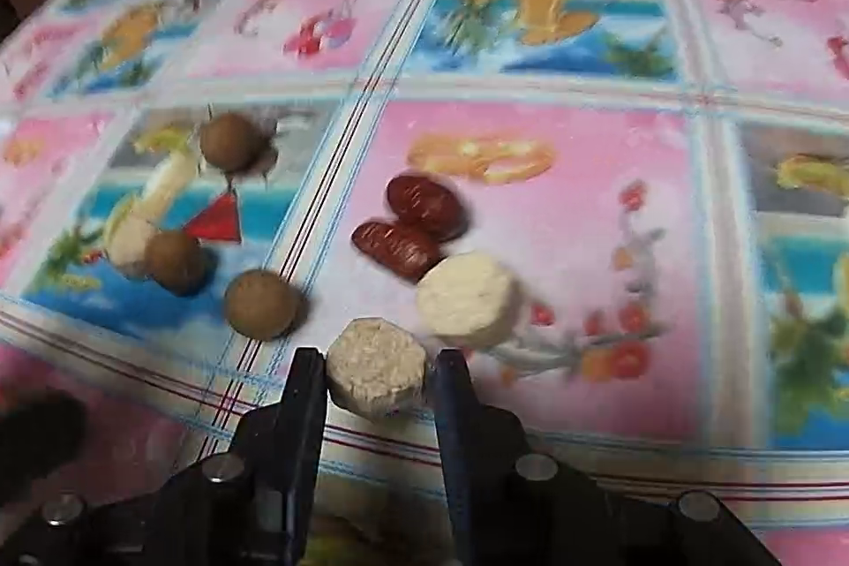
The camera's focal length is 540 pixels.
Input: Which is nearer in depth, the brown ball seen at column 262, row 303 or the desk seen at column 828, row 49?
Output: the brown ball
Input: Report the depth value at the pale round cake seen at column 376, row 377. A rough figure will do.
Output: approximately 11 cm
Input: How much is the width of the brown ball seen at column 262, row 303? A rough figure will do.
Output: approximately 2 cm
